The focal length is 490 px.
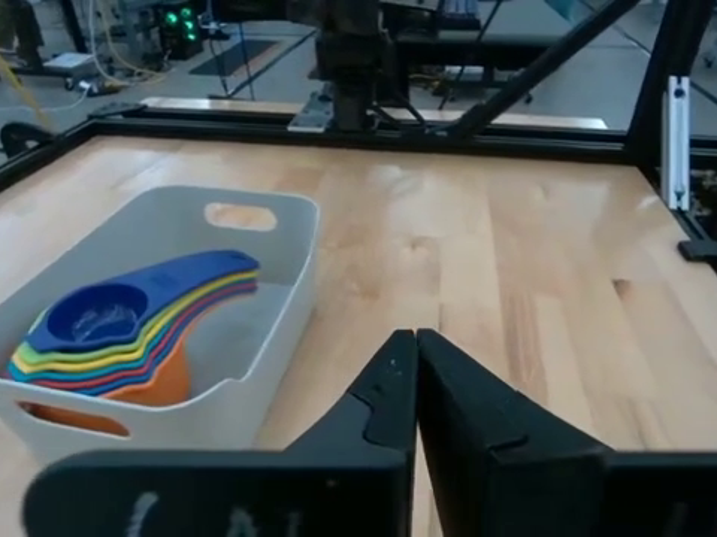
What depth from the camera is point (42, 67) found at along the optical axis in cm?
411.5

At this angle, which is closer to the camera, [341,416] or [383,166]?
[341,416]

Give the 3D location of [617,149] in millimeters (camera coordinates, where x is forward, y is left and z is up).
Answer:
(582, -316, 145)

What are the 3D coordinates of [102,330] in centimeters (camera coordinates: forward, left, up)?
(25.7, 13.6, -3.3)

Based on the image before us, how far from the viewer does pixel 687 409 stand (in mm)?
286

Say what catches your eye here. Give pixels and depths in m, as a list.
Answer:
- measuring cups (130, 328): 0.256 m

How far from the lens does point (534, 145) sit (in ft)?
1.96

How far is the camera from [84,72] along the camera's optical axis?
4055 millimetres

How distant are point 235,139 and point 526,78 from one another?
377 mm

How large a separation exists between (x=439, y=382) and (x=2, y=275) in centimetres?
45.9

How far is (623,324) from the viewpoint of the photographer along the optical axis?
350mm

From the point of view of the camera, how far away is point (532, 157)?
60.0 cm

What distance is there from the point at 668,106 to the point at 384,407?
0.59 m

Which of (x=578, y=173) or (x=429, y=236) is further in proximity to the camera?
(x=578, y=173)

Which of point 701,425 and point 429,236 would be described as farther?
point 429,236

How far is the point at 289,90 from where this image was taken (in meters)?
3.50

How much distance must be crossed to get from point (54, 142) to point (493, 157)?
0.56m

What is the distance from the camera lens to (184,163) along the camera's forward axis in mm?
599
